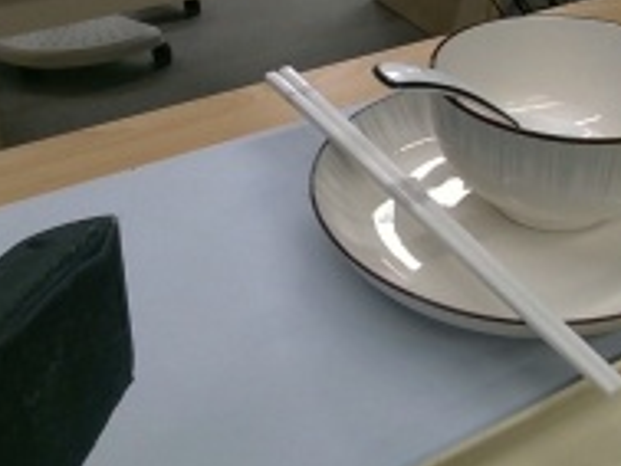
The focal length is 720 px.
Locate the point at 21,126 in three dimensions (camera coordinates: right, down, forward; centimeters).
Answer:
(-65.9, -24.7, 168.5)

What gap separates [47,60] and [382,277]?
1697mm

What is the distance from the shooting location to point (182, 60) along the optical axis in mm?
1889

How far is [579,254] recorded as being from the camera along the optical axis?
0.287 meters

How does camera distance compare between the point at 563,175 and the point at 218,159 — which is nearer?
the point at 563,175

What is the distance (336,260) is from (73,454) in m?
0.230

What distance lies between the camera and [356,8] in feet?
6.846

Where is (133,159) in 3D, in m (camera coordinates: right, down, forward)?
(-0.103, -0.044, 0.427)

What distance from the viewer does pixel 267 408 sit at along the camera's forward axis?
25.3cm

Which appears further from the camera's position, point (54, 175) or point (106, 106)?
point (106, 106)

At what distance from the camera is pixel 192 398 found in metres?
0.259

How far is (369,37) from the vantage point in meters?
1.920

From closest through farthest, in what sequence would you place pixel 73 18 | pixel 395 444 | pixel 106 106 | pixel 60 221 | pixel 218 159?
1. pixel 395 444
2. pixel 60 221
3. pixel 218 159
4. pixel 73 18
5. pixel 106 106

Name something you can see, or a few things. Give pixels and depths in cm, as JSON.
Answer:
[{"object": "chopsticks", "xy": [438, 224], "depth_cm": 26.8}, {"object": "spoon", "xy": [445, 90], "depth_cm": 26.0}]

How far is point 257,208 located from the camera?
34.5 cm

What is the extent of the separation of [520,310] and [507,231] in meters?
0.080

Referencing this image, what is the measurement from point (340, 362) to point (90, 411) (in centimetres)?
18.4

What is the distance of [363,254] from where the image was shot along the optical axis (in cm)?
28.7
